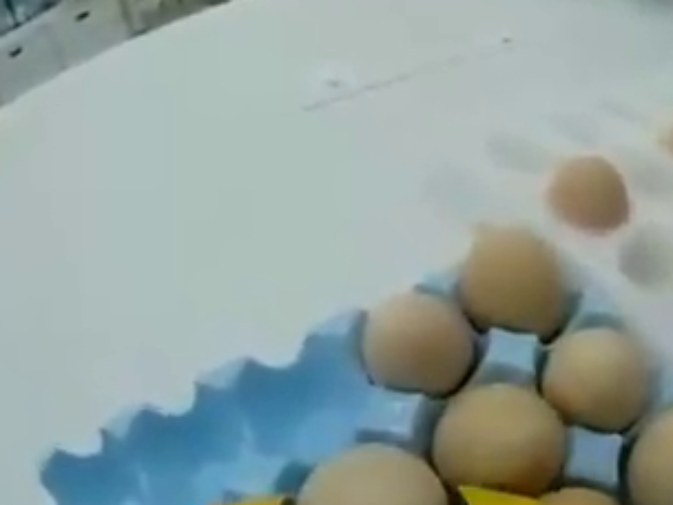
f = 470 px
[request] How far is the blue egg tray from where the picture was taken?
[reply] 165 millimeters
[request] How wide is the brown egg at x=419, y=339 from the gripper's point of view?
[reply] 39 millimeters
